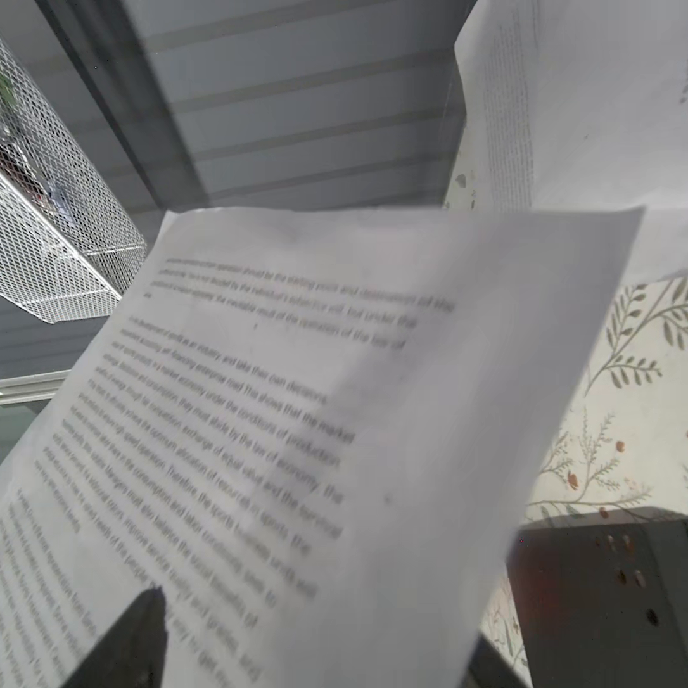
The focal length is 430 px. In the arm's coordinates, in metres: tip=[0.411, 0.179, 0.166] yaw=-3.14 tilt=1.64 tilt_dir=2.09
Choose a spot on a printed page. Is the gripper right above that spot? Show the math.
Printed page: pixel (280, 452)
Spot straight below the gripper: right of the picture
Offset right in the picture ≈ 0.003 m
Offset up in the picture ≈ -0.038 m
Picture right, in the arm's axes = (cos(yaw), sin(yaw)) = (cos(-3.14), sin(-3.14)) = (-1.000, -0.002)
Picture up, in the arm's axes = (-sin(yaw), cos(yaw)) = (0.002, -1.000)
Move = offset right × picture right + offset up × picture up = 0.003 × (-1.000, -0.002) + (-0.038) × (0.002, -1.000) = (-0.003, 0.038) m
Goal = tip + move = (0.411, 0.179) + (-0.003, 0.038) = (0.408, 0.217) m
Length of the move = √((-0.003)² + 0.038²) = 0.038 m
Lined up (within 0.02 m)? 0.038 ≥ 0.02, so no
